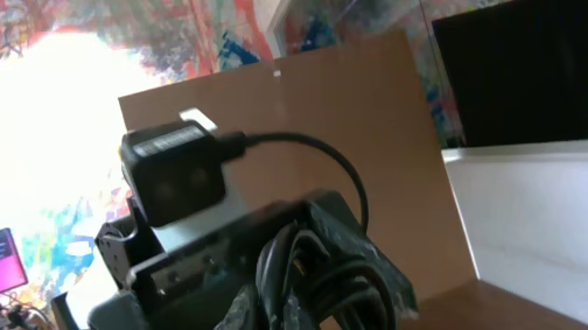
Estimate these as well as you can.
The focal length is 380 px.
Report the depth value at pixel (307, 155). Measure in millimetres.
1012
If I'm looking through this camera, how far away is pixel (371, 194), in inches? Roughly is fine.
41
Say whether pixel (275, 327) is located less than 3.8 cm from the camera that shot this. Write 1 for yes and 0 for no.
0
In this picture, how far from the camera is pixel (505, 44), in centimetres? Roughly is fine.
114
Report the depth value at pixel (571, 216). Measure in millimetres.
784
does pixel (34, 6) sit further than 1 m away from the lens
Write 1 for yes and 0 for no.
1
